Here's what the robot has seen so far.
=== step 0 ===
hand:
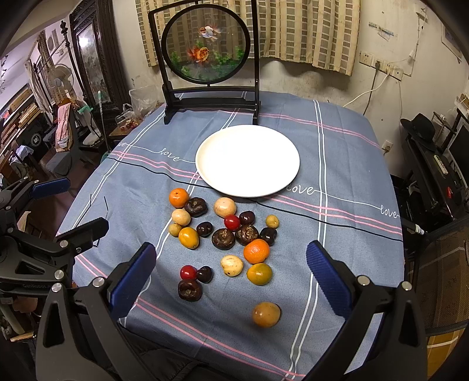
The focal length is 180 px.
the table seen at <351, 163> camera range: 41.7 cm
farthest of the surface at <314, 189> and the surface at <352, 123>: The surface at <352, 123>
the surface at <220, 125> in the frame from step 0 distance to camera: 58.2 cm
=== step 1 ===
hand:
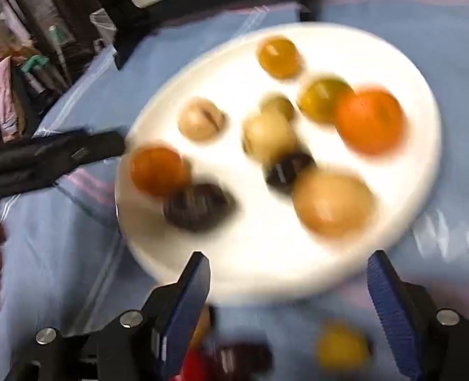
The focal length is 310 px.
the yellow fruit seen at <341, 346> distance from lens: 13.6 cm
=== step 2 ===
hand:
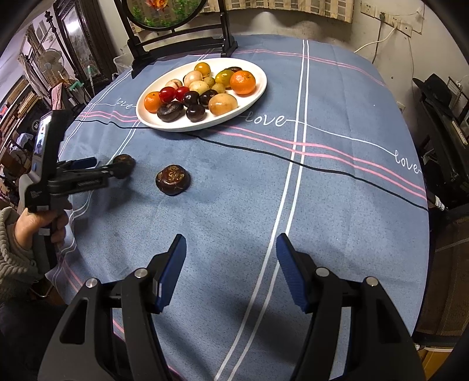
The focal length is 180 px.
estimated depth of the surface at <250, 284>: 16.2 cm
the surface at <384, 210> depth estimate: 16.1 cm
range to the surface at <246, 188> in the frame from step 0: 41.0 cm
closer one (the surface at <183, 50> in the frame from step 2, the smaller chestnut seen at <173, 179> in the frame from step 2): The smaller chestnut seen at <173, 179> in the frame from step 2
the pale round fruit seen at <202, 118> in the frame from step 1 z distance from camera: 26.0 cm
